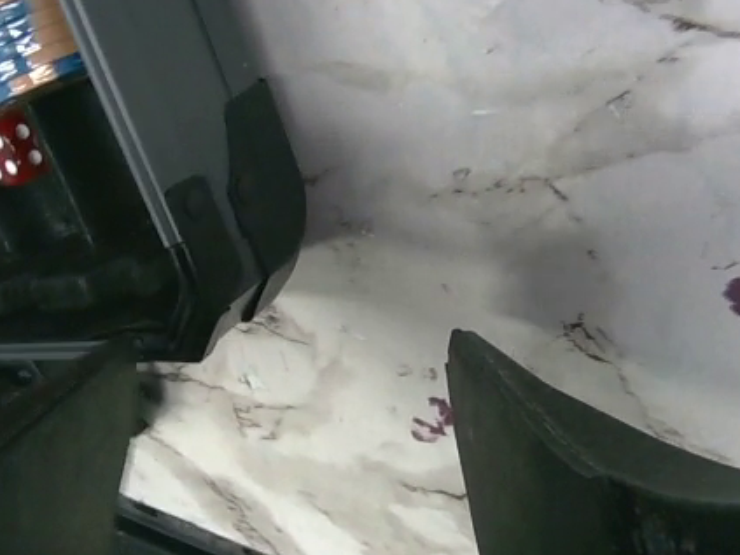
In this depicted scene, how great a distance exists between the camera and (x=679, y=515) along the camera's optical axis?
0.055 metres

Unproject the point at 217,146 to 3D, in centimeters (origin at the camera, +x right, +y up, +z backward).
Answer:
(-3.1, 2.7, -13.7)

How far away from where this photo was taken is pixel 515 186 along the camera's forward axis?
0.481ft

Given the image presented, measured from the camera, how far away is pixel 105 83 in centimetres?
11.7

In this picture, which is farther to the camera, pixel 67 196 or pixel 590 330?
pixel 67 196

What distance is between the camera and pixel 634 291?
0.146 meters

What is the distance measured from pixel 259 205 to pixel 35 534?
0.255ft

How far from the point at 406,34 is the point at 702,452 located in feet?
0.367

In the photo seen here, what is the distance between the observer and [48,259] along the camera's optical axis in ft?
0.620

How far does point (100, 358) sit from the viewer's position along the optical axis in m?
0.124

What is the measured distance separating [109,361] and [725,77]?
0.119 metres

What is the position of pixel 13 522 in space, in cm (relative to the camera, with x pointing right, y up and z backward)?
(-4.5, -3.1, -8.3)

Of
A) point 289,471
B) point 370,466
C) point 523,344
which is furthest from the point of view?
point 289,471

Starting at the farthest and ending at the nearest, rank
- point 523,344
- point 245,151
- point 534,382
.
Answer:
point 523,344
point 245,151
point 534,382

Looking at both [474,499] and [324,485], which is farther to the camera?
[324,485]

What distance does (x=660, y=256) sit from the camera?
0.458ft

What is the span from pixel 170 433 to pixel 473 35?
188 mm

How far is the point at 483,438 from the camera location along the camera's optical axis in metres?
0.119

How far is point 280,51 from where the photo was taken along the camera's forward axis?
0.157 metres

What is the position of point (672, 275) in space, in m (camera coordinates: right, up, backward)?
(0.060, 0.000, -0.141)

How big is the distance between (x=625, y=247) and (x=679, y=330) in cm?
2.1

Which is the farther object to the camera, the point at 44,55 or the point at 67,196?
the point at 67,196
